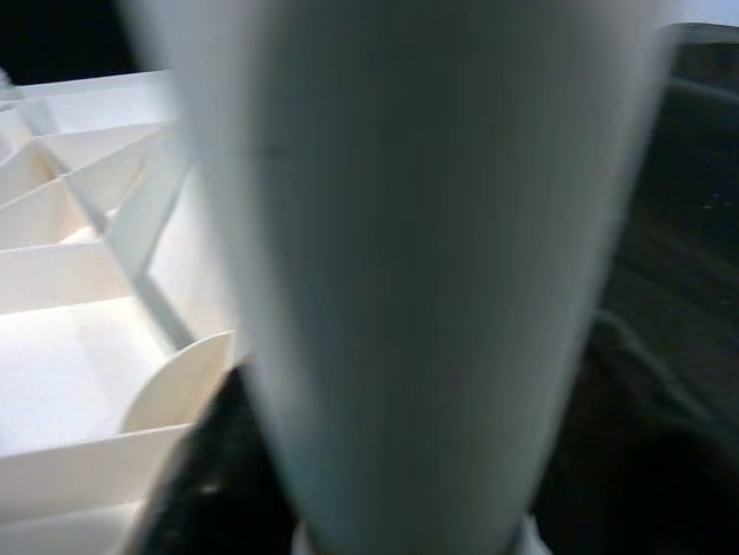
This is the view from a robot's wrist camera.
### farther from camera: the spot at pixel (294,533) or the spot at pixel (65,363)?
the spot at pixel (65,363)

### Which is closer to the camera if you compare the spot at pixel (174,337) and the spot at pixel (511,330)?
the spot at pixel (511,330)

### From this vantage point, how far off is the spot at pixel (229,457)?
0.060 meters

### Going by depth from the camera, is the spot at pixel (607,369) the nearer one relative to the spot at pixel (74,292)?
yes

